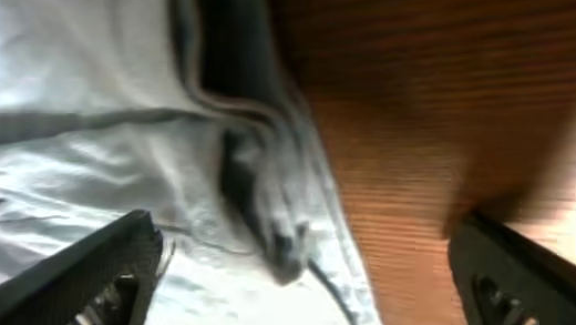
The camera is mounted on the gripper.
What's the distance from my viewpoint to pixel (357, 168) (cm)?
Estimated at 9.2 cm.
Looking at this photo, what's the depth of pixel (317, 12) (cm)?
7.3 cm or so.
Depth check: which is nearer the camera, pixel (574, 186) or pixel (411, 222)?
Looks like pixel (574, 186).
Please verify whether the lens is less than 20 cm from pixel (47, 20).
Yes
